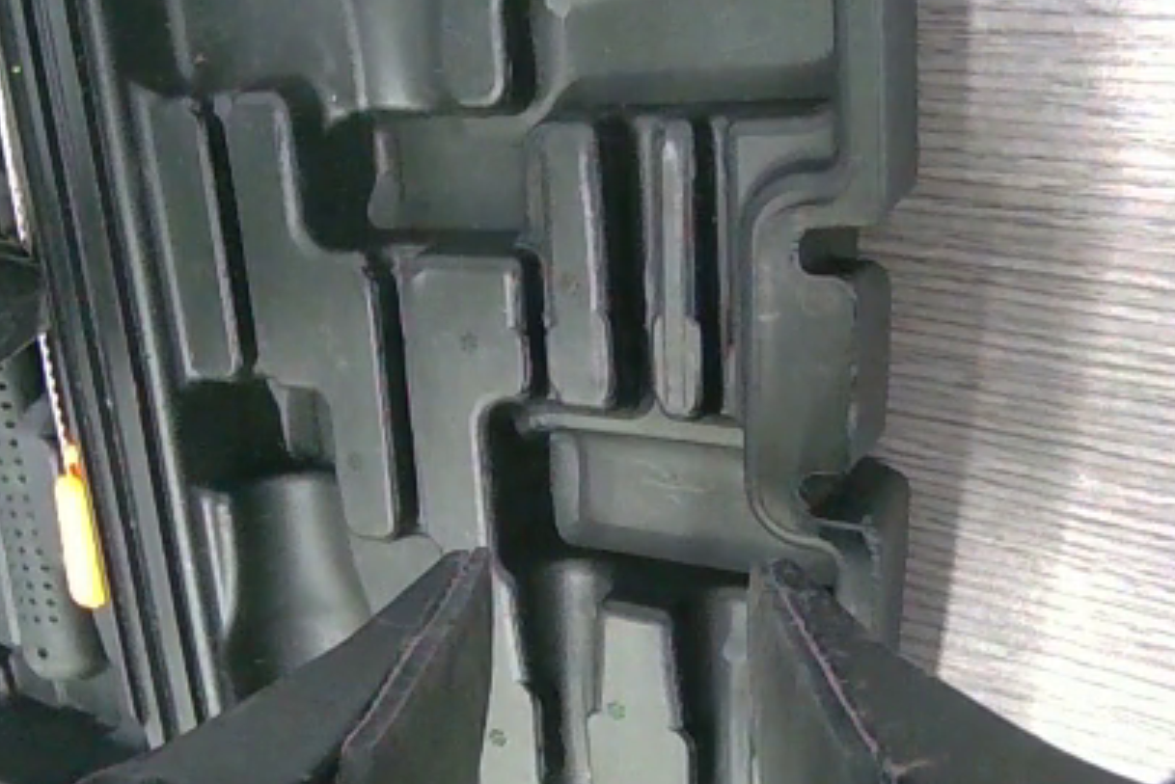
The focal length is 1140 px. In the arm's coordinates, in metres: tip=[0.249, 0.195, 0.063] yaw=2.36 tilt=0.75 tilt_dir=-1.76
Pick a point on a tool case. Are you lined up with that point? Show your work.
Tool case: at (438, 96)
Going straight down, the gripper lands at: (741, 488)
Gap right in the image ~ -0.051 m
Gap up in the image ~ 0.062 m
Image right, in the arm's axes = (cos(yaw), sin(yaw)) = (cos(2.36), sin(2.36)) = (-0.710, 0.704)
Image up, in the arm's axes = (-sin(yaw), cos(yaw)) = (-0.704, -0.710)
Move = gap right * image right + gap up * image up = -0.051 * (-0.710, 0.704) + 0.062 * (-0.704, -0.710) = (-0.007, -0.080) m
New position = tip + move = (0.249, 0.195) + (-0.007, -0.080) = (0.242, 0.115) m
Length of the move = sqrt((-0.007)**2 + (-0.080)**2) = 0.080 m
Lined up (within 0.02 m)? 0.080 >= 0.02, so no
